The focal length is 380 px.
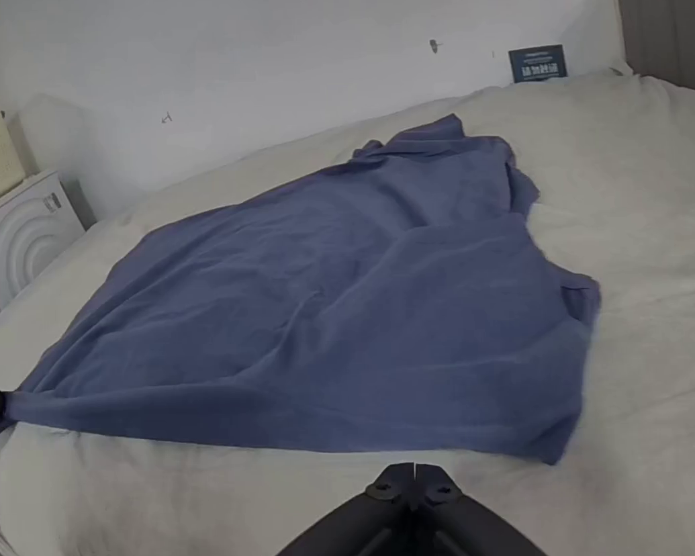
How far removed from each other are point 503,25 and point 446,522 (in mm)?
1254

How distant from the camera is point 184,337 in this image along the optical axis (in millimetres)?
325

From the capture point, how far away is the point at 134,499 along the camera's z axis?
0.21 m

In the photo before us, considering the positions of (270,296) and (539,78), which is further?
(539,78)

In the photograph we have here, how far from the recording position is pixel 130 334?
361mm

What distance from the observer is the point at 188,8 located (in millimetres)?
1044

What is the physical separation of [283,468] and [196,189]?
93.0cm

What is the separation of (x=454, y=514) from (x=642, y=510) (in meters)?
0.11

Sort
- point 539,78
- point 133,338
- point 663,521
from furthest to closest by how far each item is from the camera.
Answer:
point 539,78, point 133,338, point 663,521

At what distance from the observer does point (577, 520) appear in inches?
4.56

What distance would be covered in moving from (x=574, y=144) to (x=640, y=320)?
0.32 m

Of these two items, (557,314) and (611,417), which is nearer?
(611,417)

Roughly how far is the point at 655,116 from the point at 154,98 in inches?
59.32

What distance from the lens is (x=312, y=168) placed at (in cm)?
67.6

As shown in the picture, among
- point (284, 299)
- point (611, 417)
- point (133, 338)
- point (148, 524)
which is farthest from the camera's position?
point (133, 338)

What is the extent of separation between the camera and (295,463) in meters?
0.19

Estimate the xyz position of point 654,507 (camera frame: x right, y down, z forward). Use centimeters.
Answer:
(12.3, 9.6, 10.2)

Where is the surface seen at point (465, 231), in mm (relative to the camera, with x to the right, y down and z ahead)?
(88, -36, 276)

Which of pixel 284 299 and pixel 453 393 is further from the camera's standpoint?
pixel 284 299

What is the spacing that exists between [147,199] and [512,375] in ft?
4.50

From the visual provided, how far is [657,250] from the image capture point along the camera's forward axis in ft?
0.69

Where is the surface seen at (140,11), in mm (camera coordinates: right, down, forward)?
(-794, -963, 1059)

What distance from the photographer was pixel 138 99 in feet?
4.10
